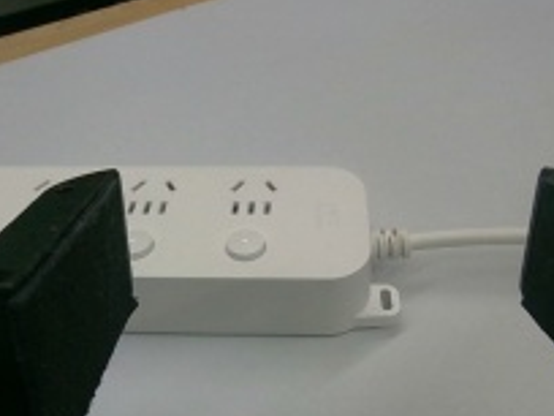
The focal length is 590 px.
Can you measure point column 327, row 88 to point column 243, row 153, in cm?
Approx. 8.8 centimeters
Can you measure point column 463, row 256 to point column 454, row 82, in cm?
Approx. 16.3 centimeters
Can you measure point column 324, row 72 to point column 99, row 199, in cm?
Approx. 31.8 centimeters
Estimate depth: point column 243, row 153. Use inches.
Approx. 12.7 inches
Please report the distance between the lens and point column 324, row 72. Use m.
Approx. 0.396 meters
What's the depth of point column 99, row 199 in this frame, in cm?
Approx. 9.7 centimeters
